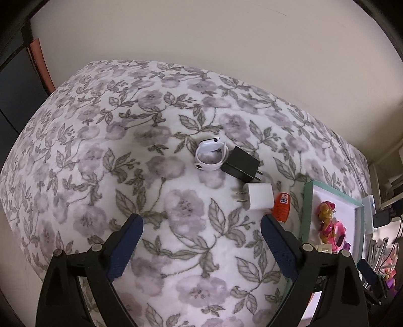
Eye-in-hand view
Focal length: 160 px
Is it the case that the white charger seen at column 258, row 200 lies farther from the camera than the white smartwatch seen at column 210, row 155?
No.
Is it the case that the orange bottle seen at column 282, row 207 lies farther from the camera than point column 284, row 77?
No.
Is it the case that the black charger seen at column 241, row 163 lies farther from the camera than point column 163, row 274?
Yes.
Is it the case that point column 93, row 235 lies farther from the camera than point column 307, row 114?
No.
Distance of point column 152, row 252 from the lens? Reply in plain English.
In camera coordinates, point column 152, row 252 has a depth of 195 mm.
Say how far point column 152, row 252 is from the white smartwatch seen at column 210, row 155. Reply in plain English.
Point column 152, row 252 and the white smartwatch seen at column 210, row 155 sit about 186 mm from each other.
